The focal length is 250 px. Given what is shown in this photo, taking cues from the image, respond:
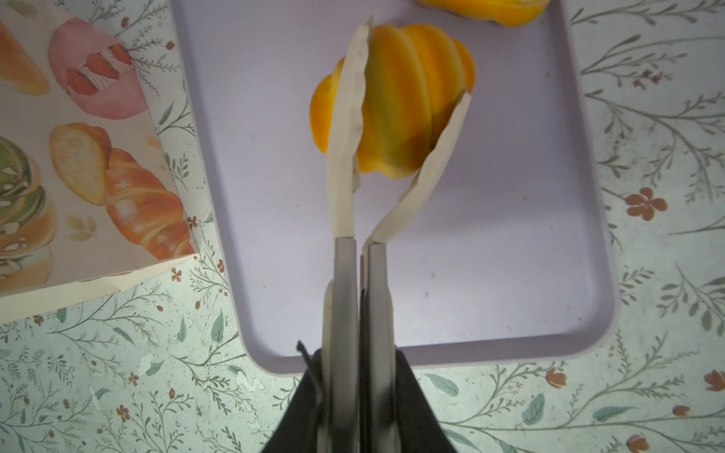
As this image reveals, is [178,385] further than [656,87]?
Yes

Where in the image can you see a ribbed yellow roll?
[408,110]

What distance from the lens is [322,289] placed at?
0.678ft

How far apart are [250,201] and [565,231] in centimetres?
23.3

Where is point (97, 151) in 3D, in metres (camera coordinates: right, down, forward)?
(-0.198, -0.049, 0.191)

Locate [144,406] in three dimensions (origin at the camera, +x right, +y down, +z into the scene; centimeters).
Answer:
(-23.5, 19.0, 27.6)

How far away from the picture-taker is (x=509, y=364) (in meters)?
0.177

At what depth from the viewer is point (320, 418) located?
7.1cm

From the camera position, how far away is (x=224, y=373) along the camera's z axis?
0.243m

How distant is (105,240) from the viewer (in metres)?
0.174

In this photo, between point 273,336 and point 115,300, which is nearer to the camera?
point 273,336

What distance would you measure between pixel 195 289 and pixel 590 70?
348 millimetres

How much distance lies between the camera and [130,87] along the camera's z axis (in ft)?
0.776

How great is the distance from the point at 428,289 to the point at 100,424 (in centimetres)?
41.3

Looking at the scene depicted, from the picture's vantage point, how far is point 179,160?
0.241 metres

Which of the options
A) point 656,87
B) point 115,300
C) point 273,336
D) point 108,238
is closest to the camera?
point 656,87

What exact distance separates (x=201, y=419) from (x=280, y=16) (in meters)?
0.358

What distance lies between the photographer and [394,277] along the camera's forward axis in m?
0.190
